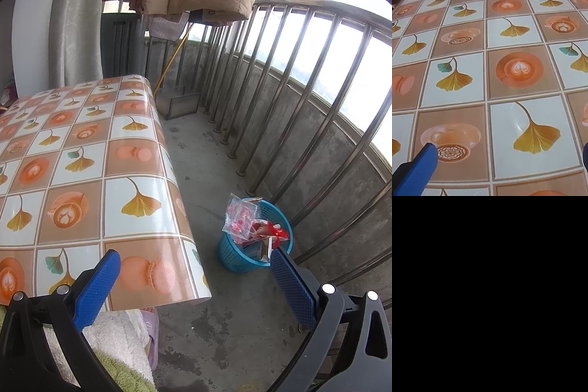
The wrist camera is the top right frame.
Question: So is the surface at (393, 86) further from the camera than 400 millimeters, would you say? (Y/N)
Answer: N

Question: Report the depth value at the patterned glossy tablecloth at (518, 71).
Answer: 252 millimeters

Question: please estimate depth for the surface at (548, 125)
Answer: 199 millimeters

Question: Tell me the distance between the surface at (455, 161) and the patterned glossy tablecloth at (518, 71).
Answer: 147 millimeters

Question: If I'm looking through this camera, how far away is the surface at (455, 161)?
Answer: 194 millimeters

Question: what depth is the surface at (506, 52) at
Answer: 278 millimeters

